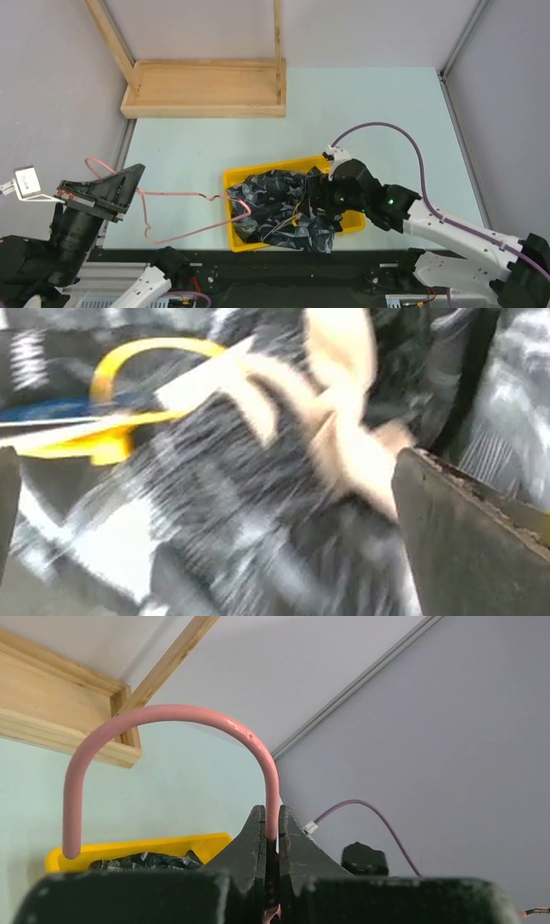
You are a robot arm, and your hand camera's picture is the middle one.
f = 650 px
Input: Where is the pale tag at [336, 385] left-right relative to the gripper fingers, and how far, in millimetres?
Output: It comes to 38 millimetres right.
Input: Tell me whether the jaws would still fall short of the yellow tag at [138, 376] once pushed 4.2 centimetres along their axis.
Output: yep
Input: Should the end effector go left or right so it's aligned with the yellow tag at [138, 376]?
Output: It's left for the yellow tag at [138, 376].
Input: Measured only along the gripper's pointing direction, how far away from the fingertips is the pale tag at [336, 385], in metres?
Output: About 0.040 metres along the axis.
